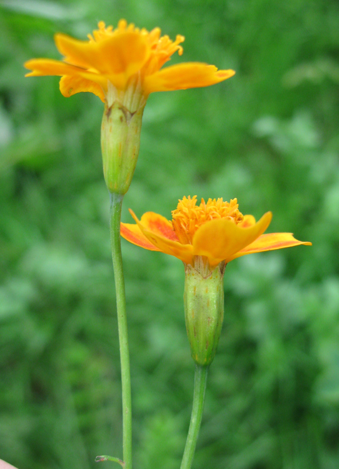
I'd like the distance from the camera to the green flower bud base at x=203, y=311.
The depth is 10.7cm.
Please report the distance between the lens and the orange flower at x=123, y=63.
Roughly 9.8cm.
How far is the yellow flower petal at x=107, y=53 from me, looking through this camera?
Looks like 9.6cm.
